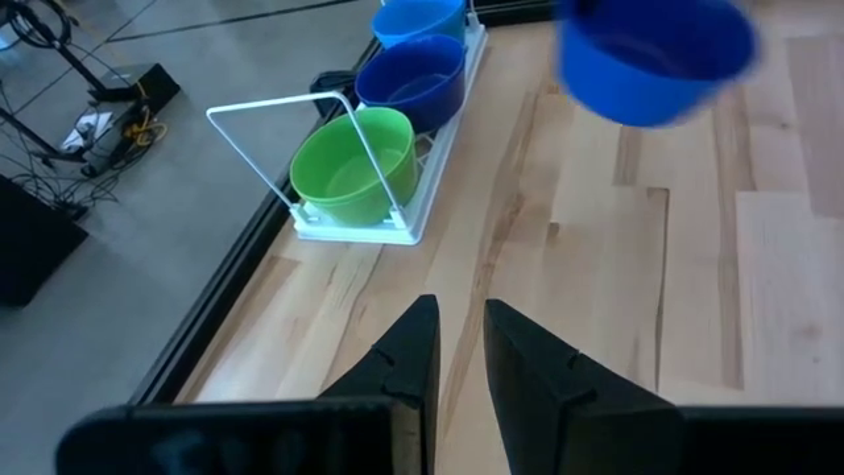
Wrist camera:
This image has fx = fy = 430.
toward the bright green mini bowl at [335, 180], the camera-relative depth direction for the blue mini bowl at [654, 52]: farther
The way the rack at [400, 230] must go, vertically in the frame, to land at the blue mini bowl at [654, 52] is up.
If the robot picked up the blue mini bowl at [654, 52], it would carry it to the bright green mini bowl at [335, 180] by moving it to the left in the frame.
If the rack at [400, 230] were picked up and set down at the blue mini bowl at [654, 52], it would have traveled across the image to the right.
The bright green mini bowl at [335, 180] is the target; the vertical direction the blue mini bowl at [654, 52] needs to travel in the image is down.
